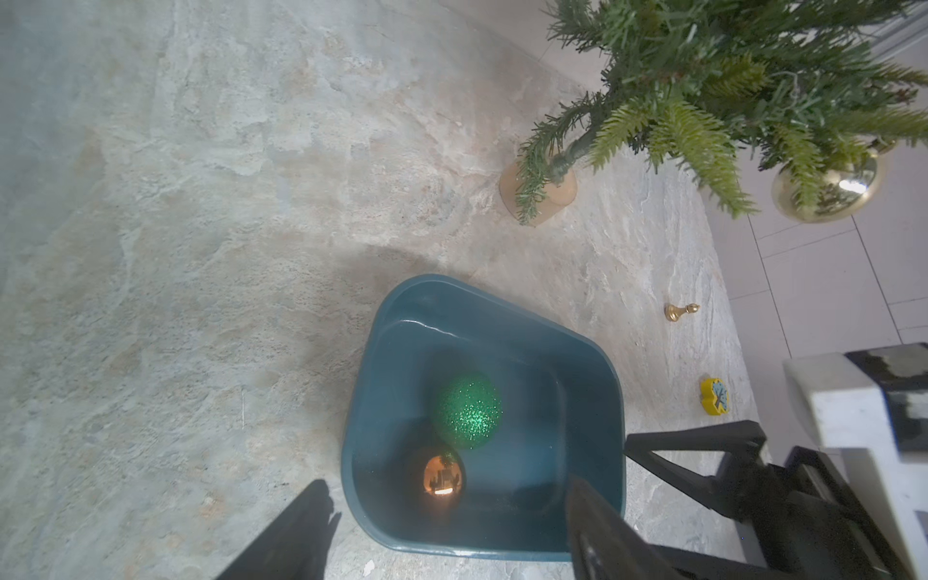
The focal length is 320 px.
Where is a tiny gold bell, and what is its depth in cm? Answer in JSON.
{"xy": [672, 311], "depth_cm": 48.9}
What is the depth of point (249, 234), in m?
0.241
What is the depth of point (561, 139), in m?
0.327
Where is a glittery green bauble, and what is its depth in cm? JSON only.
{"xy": [465, 415], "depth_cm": 23.5}
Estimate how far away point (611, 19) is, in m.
0.181
